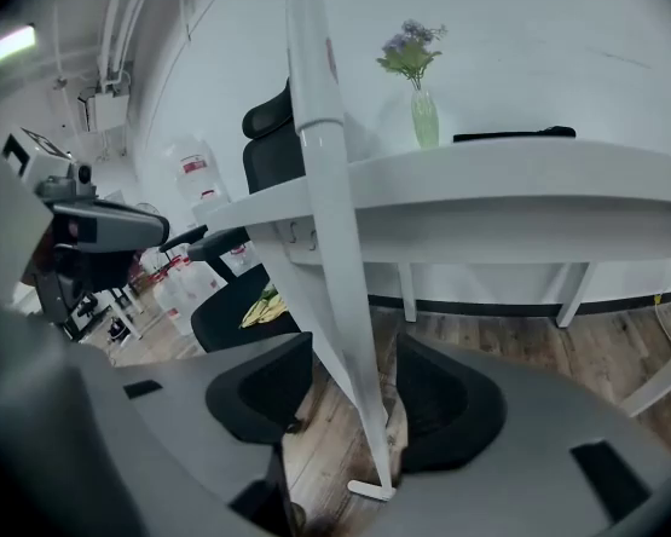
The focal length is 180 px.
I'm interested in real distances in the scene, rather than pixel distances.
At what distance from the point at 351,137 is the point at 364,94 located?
0.512 feet

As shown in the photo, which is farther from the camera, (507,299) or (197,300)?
(197,300)

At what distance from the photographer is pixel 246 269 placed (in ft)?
3.699

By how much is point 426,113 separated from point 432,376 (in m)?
0.437

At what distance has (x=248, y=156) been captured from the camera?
711mm

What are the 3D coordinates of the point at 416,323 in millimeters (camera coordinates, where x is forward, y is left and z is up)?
(823, -387, -274)

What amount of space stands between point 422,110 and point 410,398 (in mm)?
453

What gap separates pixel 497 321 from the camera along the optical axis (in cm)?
64.6

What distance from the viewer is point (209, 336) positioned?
0.486 m

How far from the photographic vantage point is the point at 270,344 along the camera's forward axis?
0.260ft

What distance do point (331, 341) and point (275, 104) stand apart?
0.812 meters

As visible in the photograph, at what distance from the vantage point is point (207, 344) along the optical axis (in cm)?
47.4

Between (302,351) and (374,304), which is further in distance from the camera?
(374,304)

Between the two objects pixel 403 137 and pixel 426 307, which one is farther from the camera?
pixel 426 307

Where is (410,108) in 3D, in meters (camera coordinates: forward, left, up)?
(0.410, -0.223, 0.493)

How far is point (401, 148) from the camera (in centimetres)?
50.0

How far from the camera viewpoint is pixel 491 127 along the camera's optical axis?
12.70 inches
